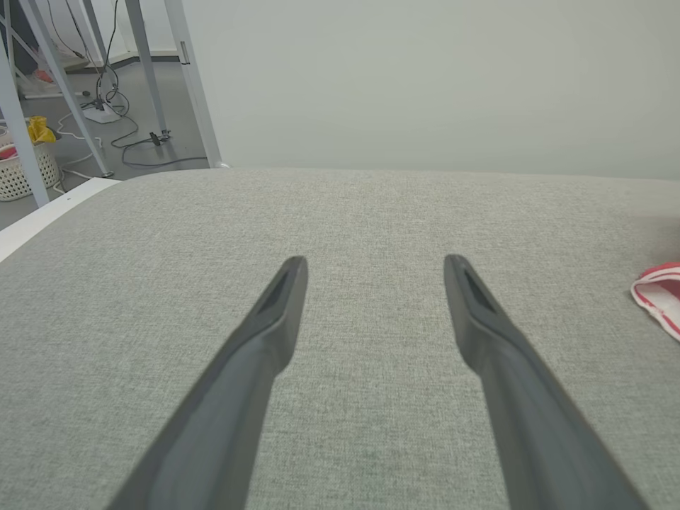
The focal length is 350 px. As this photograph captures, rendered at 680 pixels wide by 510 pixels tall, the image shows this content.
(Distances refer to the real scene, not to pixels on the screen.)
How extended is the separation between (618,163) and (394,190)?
48.1cm

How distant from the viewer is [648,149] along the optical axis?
52.7cm

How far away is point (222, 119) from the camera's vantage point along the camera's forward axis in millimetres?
632

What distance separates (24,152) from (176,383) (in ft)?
3.381

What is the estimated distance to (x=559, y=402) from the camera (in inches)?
2.32

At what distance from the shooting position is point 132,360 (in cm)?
20.4

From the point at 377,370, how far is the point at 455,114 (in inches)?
19.58

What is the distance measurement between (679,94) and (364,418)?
2.202 ft

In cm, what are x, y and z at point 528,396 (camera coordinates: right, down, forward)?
(3.5, 2.6, 6.1)

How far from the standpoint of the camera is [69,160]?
131.0 centimetres

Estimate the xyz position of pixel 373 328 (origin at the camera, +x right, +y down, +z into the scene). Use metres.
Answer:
(0.021, 0.044, 0.208)

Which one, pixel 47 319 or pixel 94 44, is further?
pixel 94 44

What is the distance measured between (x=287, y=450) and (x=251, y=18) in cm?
58.3

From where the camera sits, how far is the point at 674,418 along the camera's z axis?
0.511 ft

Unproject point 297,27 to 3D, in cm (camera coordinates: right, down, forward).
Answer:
(-6.5, -34.6, 51.3)

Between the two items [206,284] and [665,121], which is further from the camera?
[665,121]

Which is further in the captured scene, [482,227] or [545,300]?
[482,227]

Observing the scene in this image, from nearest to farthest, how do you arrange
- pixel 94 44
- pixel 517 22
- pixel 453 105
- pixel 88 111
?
pixel 517 22 → pixel 453 105 → pixel 88 111 → pixel 94 44

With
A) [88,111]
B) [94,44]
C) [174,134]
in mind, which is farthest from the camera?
[94,44]

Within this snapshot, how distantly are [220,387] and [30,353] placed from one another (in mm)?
225

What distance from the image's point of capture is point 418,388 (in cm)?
17.9

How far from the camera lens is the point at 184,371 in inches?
7.73

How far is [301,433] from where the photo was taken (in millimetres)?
167
